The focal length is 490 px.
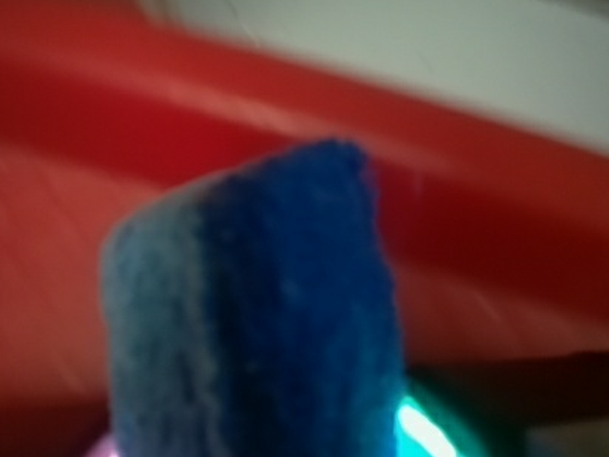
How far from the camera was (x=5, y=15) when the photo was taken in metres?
0.058

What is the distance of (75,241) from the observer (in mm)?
63

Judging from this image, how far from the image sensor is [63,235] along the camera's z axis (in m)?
0.063

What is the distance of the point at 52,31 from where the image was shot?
0.190ft

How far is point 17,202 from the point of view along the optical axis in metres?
0.063

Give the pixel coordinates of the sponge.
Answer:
(253, 349)

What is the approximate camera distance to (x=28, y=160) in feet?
0.208

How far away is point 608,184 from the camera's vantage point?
6.2 cm

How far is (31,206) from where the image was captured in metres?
0.063
